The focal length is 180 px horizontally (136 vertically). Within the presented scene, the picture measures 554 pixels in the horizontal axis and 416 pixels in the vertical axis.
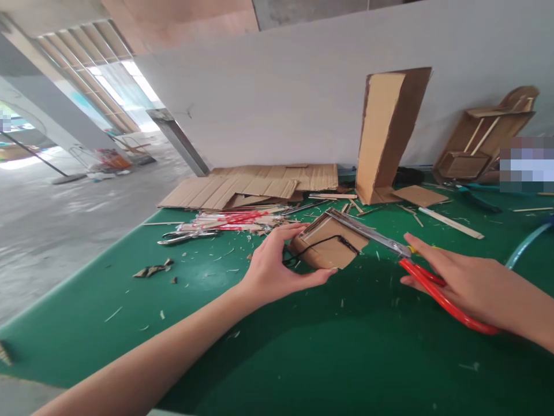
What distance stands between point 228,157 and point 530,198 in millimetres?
829

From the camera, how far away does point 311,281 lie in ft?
0.695

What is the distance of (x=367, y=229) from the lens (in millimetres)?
225

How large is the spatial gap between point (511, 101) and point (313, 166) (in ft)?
1.425

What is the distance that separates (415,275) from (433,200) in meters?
0.276

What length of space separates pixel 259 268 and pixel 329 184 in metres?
0.315

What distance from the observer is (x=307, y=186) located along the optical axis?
0.455 metres

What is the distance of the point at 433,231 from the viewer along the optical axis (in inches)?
11.56

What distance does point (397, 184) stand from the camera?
1.457ft

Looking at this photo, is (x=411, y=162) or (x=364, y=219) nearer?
(x=364, y=219)

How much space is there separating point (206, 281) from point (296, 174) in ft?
1.276

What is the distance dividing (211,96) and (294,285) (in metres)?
0.833

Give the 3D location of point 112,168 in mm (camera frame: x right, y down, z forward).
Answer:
(-2680, -880, 3551)

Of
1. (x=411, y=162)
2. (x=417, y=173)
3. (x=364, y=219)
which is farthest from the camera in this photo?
(x=411, y=162)

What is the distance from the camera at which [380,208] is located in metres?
0.380

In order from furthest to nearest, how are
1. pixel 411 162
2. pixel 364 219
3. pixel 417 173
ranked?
pixel 411 162
pixel 417 173
pixel 364 219

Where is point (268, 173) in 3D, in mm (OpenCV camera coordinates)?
(-20, -142, 569)

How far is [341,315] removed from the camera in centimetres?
22.3

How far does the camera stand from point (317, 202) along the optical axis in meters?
0.451

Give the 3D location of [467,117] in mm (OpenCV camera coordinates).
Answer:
(408, -258, 324)

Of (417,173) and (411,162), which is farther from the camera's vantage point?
(411,162)

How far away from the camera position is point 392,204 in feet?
1.247
